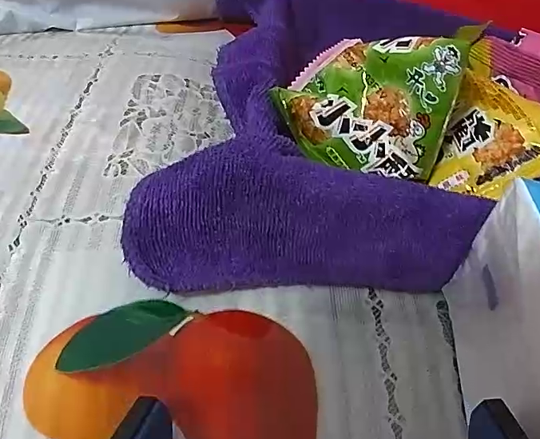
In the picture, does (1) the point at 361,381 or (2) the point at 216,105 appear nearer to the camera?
(1) the point at 361,381

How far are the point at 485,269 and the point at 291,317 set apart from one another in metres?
0.06

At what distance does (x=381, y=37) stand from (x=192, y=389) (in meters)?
0.25

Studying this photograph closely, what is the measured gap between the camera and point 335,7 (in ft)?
0.95

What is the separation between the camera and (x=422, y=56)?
0.469ft

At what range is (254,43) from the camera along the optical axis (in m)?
0.20

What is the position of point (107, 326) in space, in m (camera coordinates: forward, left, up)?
(0.135, 0.048, -0.030)

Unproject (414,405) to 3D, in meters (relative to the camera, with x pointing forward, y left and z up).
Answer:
(0.131, -0.042, -0.054)

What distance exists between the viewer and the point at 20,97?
0.21m

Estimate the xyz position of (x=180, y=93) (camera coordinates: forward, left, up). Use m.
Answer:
(0.226, 0.043, 0.060)

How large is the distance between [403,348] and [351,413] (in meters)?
0.03

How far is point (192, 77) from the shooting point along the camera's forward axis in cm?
23.8

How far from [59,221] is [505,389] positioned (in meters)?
0.15

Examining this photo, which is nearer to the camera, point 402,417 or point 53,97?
point 402,417

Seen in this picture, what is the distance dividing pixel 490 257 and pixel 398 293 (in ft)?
0.12

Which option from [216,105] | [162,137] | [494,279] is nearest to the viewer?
[494,279]

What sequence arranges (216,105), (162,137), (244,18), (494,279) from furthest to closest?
(244,18)
(216,105)
(162,137)
(494,279)

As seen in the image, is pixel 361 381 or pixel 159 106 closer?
pixel 361 381

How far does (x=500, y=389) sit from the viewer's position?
0.12 meters

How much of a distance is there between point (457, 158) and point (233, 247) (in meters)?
0.09

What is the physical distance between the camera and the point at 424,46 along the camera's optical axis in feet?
0.47

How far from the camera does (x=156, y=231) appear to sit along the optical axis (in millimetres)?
139

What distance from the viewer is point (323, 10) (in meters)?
0.29
